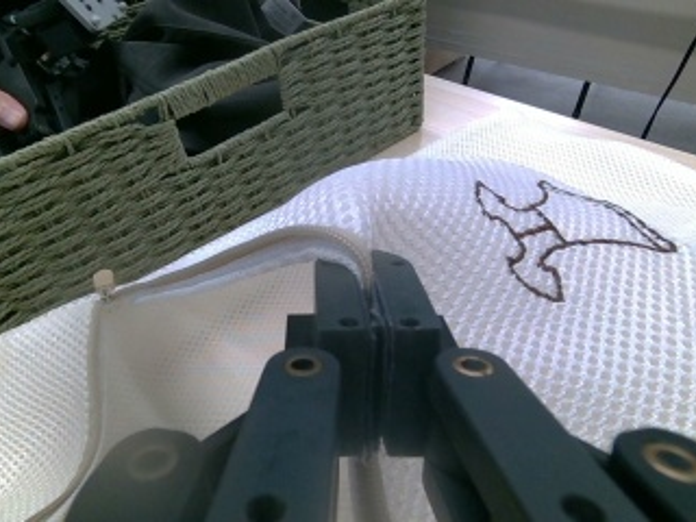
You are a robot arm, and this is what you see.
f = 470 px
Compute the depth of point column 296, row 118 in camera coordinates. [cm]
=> Close to 33.5 centimetres.
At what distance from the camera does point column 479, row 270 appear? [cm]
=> I'd estimate 16.9 centimetres.
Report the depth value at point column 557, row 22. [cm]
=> I'd estimate 126.5 centimetres.
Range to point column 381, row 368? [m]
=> The depth is 0.082 metres.
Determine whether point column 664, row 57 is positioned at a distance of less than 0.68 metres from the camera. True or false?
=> False
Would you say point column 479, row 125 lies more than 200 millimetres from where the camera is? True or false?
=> True
